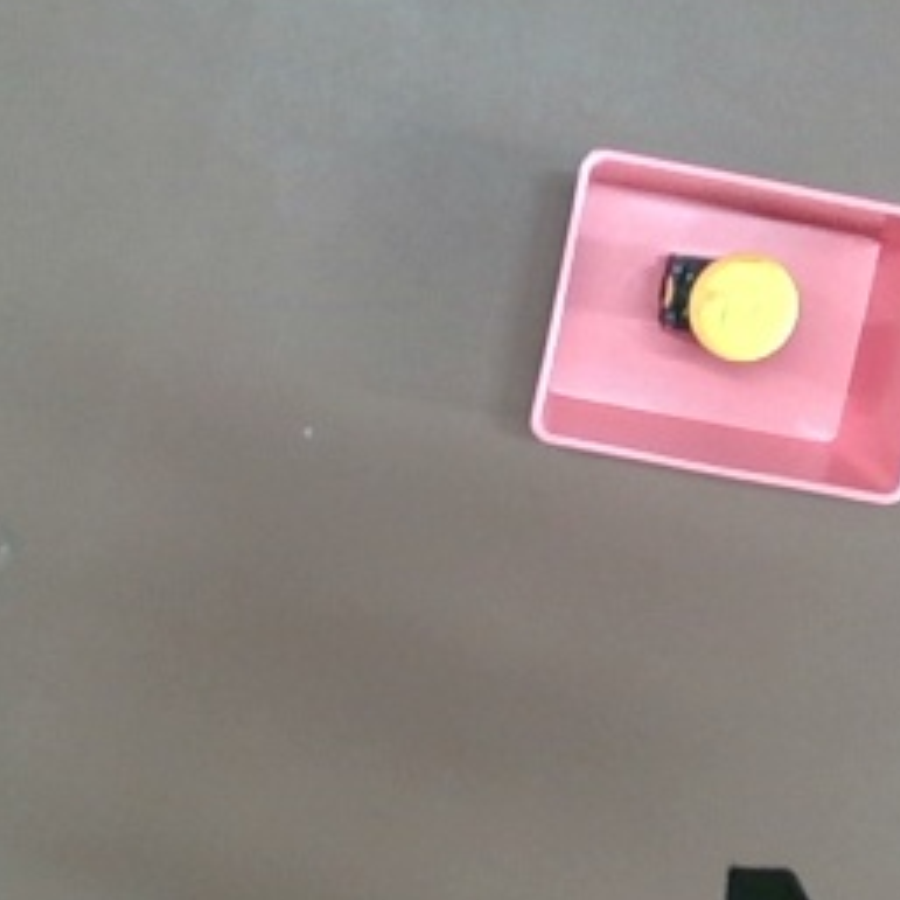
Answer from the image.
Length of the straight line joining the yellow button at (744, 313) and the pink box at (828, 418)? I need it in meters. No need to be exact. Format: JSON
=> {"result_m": 0.12}
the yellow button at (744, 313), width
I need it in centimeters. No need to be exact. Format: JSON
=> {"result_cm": 4}
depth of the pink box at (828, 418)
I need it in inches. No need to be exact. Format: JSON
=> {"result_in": 23}
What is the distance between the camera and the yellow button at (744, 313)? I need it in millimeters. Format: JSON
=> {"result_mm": 477}
